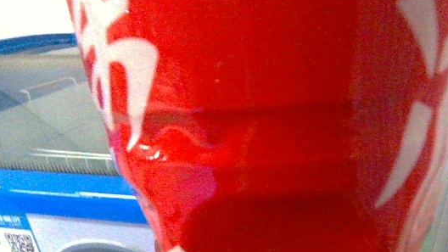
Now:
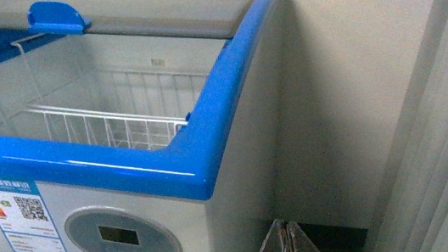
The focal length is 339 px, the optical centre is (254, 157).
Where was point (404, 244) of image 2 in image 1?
out of view
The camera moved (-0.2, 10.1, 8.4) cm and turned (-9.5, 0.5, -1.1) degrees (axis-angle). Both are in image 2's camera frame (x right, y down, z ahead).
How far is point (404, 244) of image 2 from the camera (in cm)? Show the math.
Same point in image 1: out of view, so can't triangulate
Depth by eye ~ 69.2 cm
